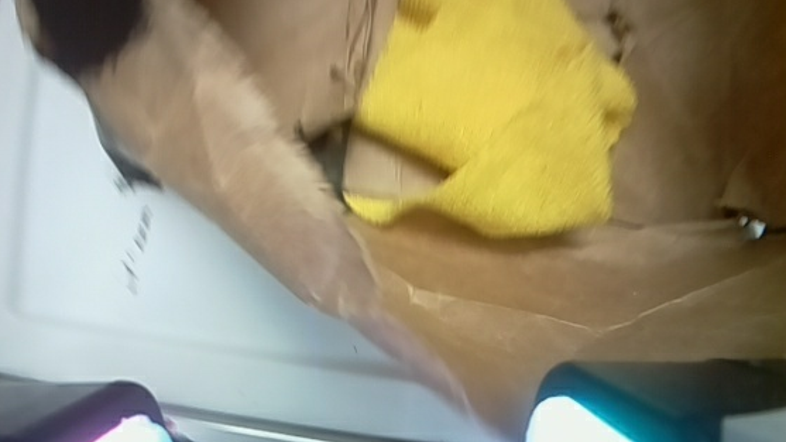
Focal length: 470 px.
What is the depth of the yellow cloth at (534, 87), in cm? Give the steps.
Real span ~ 9.7 cm
Edges: (383, 53), (632, 110)
Span in pixels = sqrt((632 - 383)**2 + (110 - 53)**2) = 255 px
Distance from the camera = focal length * real span / span in pixels = 470 * 9.7 / 255 = 17.9 cm
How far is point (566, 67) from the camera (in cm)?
14.9
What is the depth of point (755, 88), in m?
0.174
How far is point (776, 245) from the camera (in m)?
0.171
